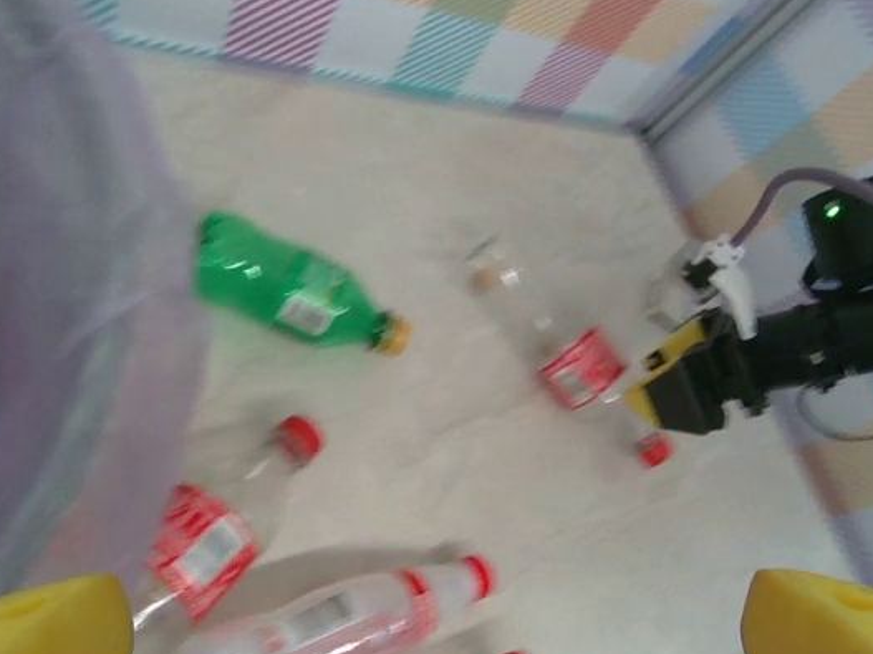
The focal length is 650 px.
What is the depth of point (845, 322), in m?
0.43
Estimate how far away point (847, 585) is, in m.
0.08
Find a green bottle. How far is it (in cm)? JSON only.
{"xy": [252, 272], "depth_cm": 41.5}
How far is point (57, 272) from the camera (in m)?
0.14
